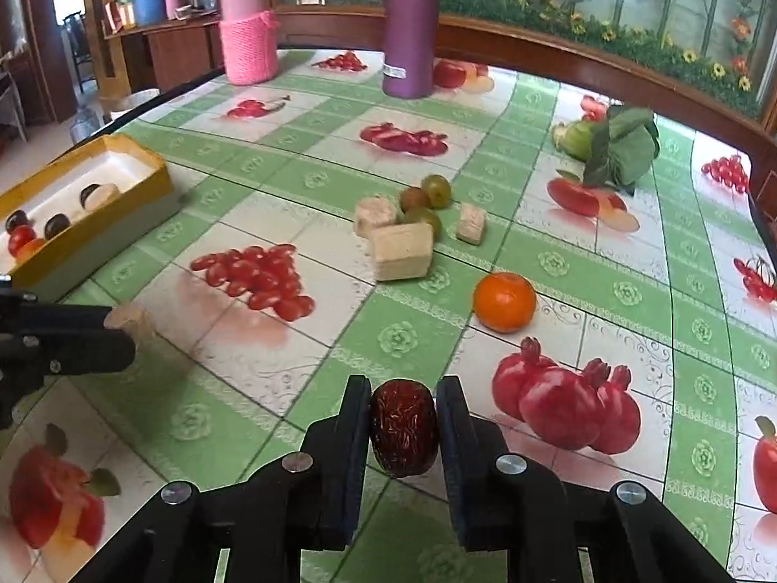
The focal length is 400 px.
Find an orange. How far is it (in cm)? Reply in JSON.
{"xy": [504, 298], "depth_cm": 20.2}
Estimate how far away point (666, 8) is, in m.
0.78
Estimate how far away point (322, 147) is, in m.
0.35
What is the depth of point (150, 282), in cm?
22.8
